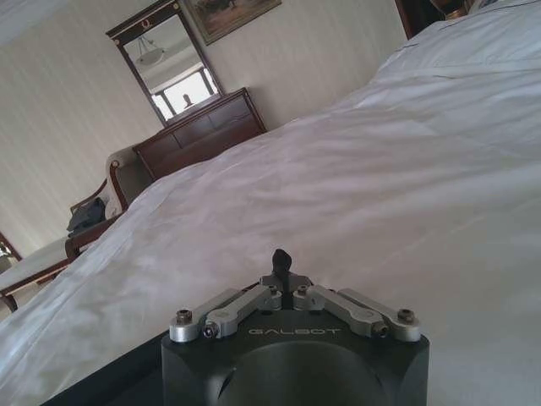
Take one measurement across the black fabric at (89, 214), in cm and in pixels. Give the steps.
Physical size ≈ 40.1 cm
Endpoints: (67, 226), (104, 207)
Size in pixels = √((104 - 67)² + (226 - 207)²) = 42 px
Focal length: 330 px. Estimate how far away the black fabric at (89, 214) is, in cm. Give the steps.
Depth = focal length · physical size / size in pixels = 330 · 40.1 / 42 = 315.1 cm
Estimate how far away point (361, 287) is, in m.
0.273
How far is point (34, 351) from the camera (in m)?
0.441
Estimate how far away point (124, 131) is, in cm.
339.1
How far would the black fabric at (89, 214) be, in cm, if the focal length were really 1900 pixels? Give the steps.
Depth = focal length · physical size / size in pixels = 1900 · 40.1 / 42 = 1814.0 cm
